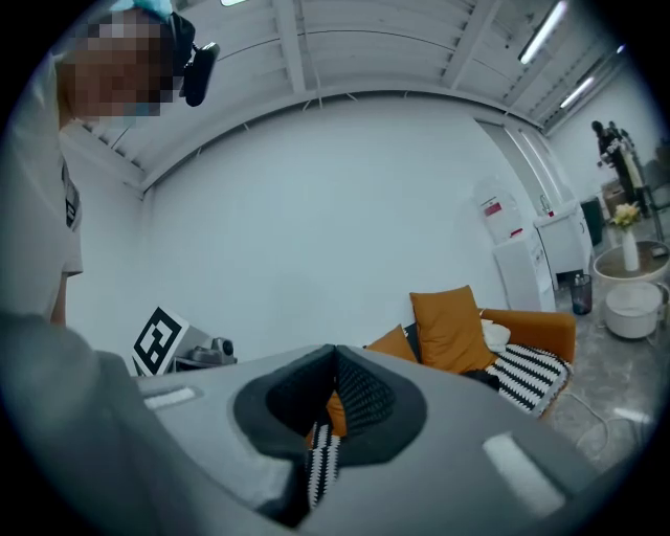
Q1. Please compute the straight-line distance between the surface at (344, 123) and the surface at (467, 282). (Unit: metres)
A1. 1.672 m

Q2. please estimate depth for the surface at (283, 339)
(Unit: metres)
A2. 0.886 m

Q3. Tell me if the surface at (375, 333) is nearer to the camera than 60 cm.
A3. no

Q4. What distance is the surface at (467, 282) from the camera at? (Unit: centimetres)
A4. 93.1 cm

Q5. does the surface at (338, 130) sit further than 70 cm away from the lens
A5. yes

